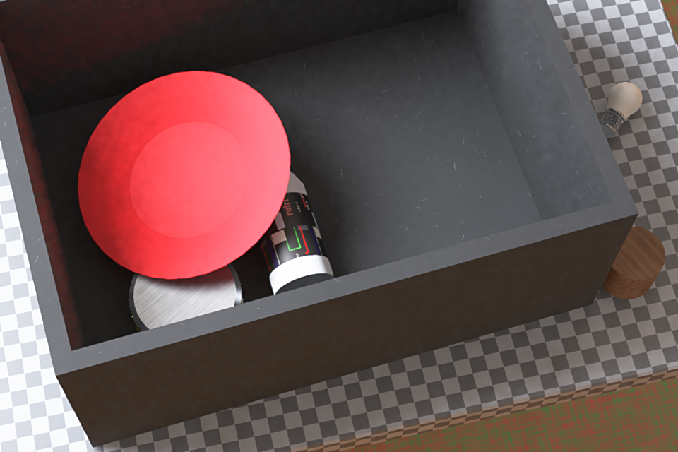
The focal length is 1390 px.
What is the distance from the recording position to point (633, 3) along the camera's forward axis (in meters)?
1.21

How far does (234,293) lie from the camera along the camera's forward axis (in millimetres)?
1051

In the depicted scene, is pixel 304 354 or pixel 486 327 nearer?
pixel 304 354

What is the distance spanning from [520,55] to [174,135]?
0.909 feet

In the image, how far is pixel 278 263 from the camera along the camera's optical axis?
3.460 ft

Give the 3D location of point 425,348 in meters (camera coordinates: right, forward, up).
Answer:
(0.066, 1.066, -0.094)

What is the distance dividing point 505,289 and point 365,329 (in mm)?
105

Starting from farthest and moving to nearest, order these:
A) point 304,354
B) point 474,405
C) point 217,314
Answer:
point 474,405, point 304,354, point 217,314

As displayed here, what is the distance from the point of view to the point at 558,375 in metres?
1.07

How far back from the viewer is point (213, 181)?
1.08 meters

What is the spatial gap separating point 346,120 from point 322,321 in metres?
0.26

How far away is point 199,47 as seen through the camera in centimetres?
113.2

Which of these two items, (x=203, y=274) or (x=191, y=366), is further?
(x=203, y=274)

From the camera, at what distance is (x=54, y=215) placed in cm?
110.9

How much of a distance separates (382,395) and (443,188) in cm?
18.1

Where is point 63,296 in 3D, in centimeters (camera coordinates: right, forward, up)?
(-19.0, 96.1, -4.9)

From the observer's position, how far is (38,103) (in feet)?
3.72

